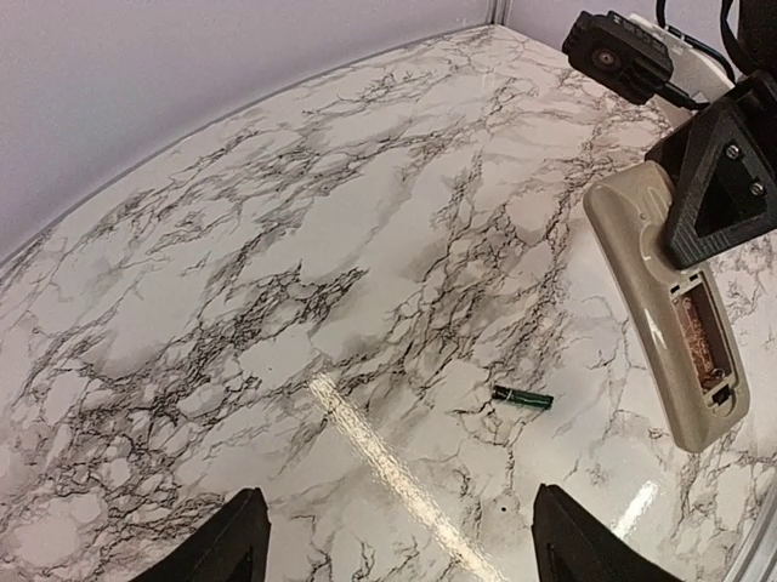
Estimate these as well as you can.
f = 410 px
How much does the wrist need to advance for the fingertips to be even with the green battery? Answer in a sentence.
That'd be 15.3 cm.
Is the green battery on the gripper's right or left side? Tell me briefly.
From what I can see, right.
